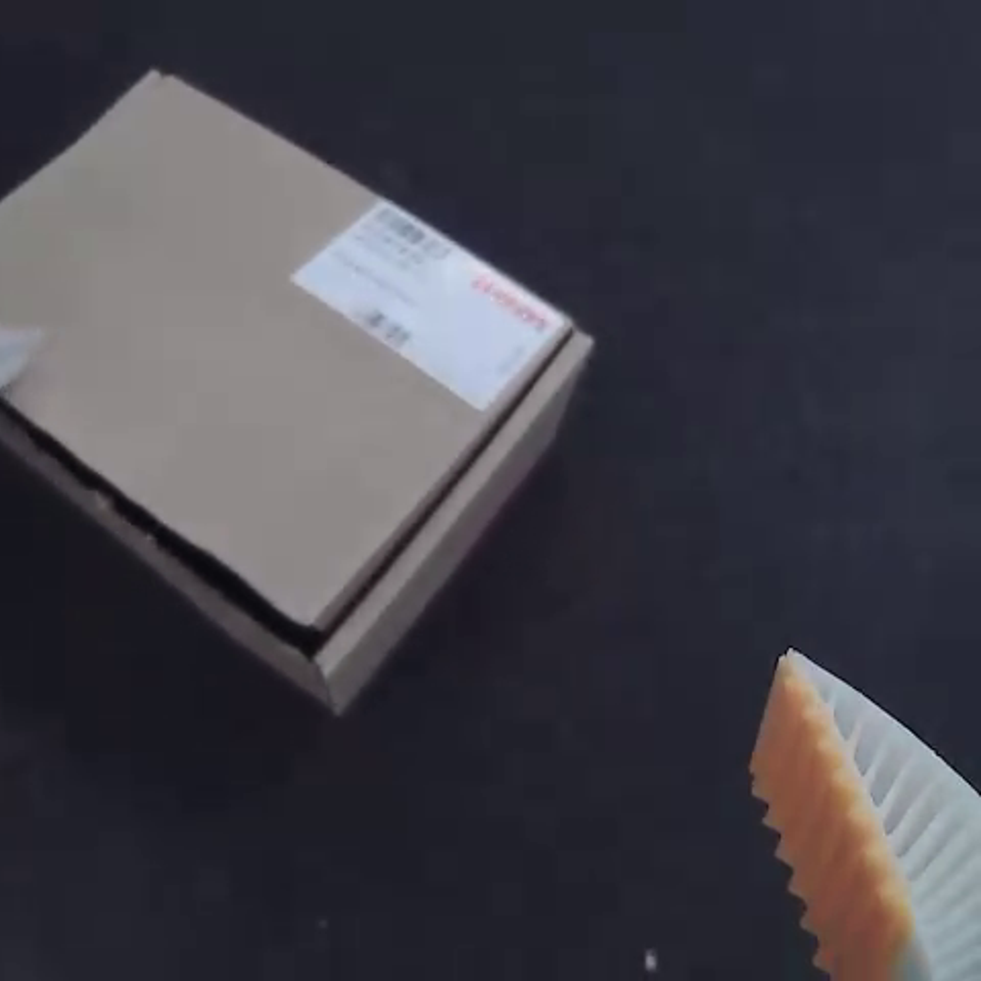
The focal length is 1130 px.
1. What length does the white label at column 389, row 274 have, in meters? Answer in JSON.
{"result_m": 0.067}
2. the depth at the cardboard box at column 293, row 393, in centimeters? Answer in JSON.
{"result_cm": 30.9}
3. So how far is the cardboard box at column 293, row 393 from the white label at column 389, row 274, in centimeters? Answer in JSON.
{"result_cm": 4.7}
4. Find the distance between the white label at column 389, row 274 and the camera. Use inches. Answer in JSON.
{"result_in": 12.7}
